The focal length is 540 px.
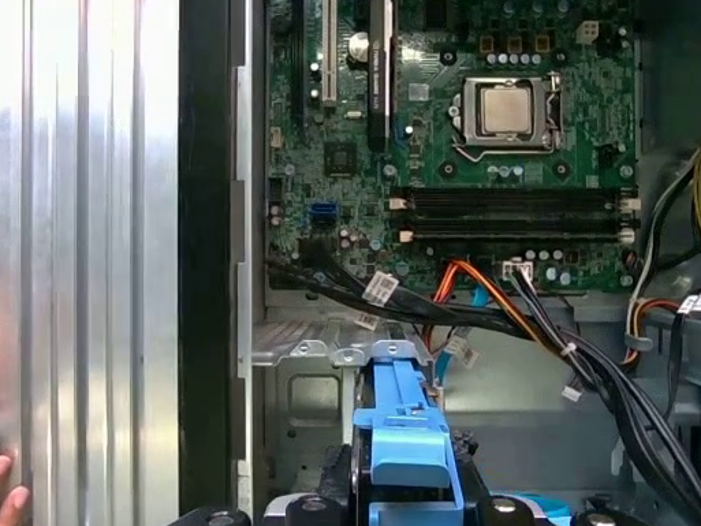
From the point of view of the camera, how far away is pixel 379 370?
200 mm

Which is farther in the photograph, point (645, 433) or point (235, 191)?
point (645, 433)

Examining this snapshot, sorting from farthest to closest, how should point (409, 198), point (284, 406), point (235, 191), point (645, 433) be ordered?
point (284, 406)
point (409, 198)
point (645, 433)
point (235, 191)

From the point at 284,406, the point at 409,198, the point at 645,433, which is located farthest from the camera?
the point at 284,406

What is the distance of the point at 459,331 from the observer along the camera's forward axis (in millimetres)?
321

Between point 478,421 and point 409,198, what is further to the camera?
point 478,421

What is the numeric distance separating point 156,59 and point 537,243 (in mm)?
292

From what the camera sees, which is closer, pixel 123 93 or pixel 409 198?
pixel 409 198

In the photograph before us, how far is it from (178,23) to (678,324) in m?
0.288

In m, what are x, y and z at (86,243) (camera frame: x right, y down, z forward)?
(-0.185, -0.014, 0.382)

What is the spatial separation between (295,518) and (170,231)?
307mm

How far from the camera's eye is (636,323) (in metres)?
0.332

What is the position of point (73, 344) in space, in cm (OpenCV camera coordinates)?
(-19.5, 5.8, 38.4)

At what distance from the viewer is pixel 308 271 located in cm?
32.0

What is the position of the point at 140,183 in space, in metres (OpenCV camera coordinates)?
(-0.148, -0.056, 0.381)

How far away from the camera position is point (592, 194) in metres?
0.346

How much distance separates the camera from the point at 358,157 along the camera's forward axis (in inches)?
14.05

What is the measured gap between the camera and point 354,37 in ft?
1.147

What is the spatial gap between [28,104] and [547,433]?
0.432m

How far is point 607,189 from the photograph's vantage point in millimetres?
346

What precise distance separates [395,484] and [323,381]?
0.258m

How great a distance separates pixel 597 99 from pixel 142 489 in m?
0.412

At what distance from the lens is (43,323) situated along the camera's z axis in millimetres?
384
